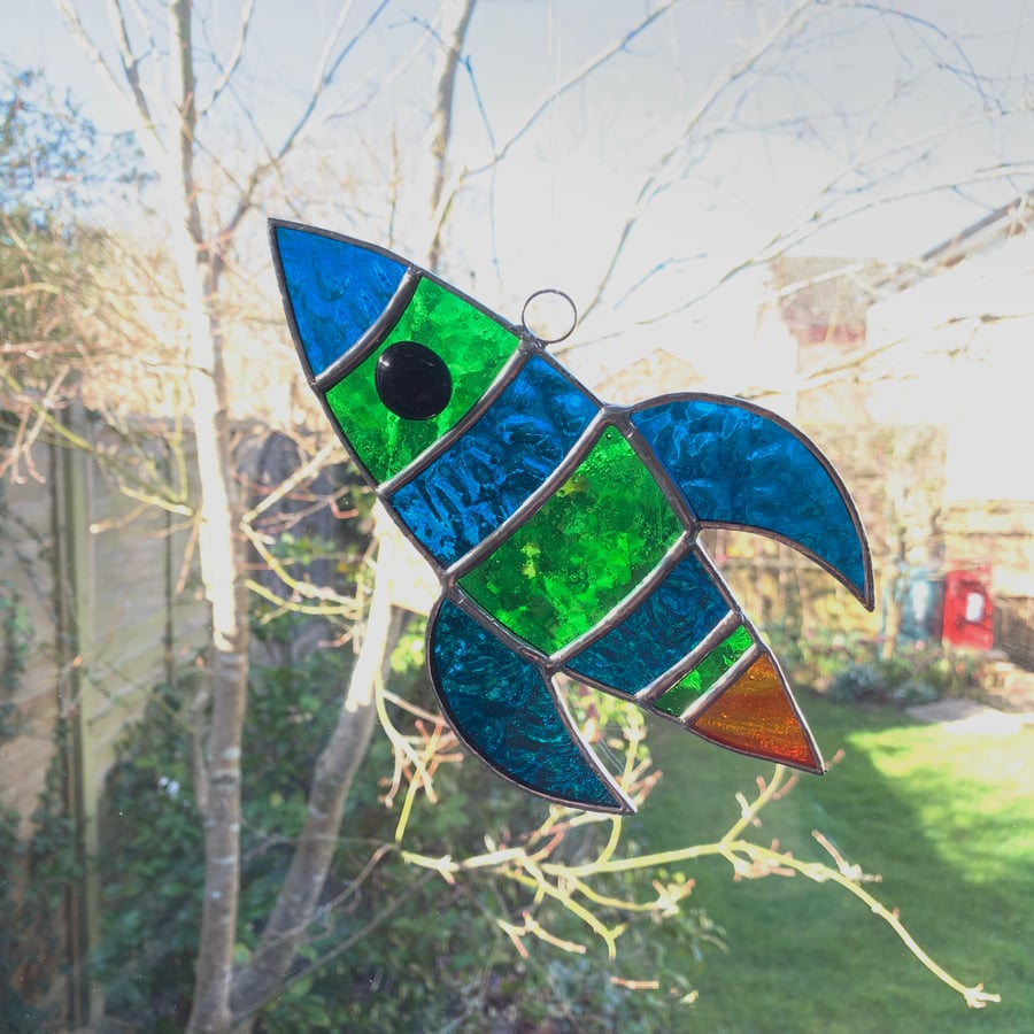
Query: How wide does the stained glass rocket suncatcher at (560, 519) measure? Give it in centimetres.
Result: 11.0 cm
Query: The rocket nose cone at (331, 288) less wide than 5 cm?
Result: yes
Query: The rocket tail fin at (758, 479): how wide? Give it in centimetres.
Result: 3.4 cm
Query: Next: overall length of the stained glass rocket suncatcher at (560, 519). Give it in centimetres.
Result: 22.4 cm
